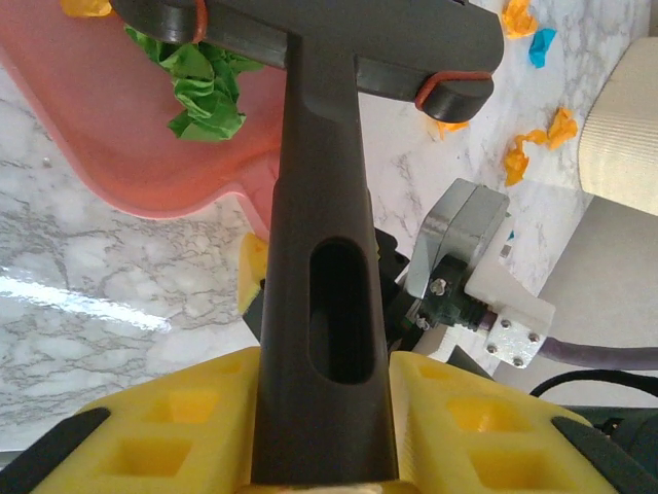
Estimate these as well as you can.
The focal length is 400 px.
Checking: how far is the spot at pixel [535, 195] from the spot at pixel [529, 455] in m? Digits only. 0.555
camera to the spot at pixel [518, 249] distance pls
In m, please. Digits only. 0.577
Estimate the distance from the camera to the spot at pixel [98, 201]. In m, please. Digits only. 0.185
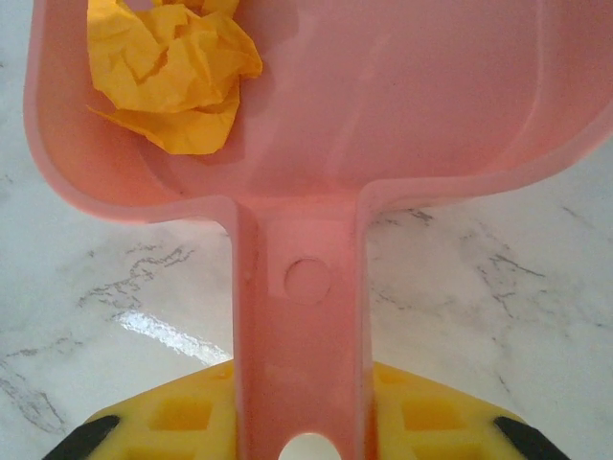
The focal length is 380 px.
Checking: how far is the spot at pixel [236, 365] from the spot at pixel [460, 43] in m? Digits only. 0.098
camera to the spot at pixel [401, 386] distance pls
In m, please. Digits only. 0.073
Estimate the distance from the camera to the spot at pixel [415, 14]. In m, please. Digits only. 0.103
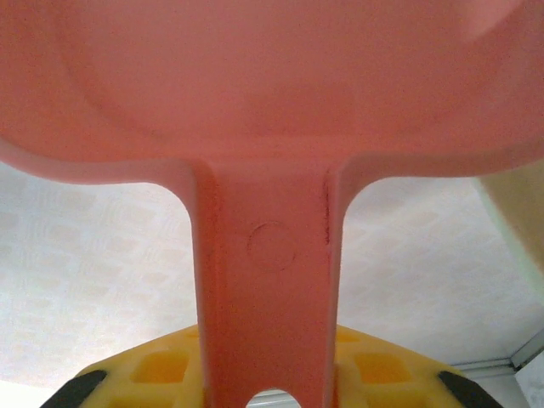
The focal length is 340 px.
Checking: how far is the spot at pixel [144, 385] from the spot at pixel [121, 15] in m? Digits only. 0.085
camera to the spot at pixel [459, 311] distance pls
In m, please. Digits only. 0.518
Estimate the distance from the camera to the spot at pixel [51, 259]. In m, please. Digits only. 0.318
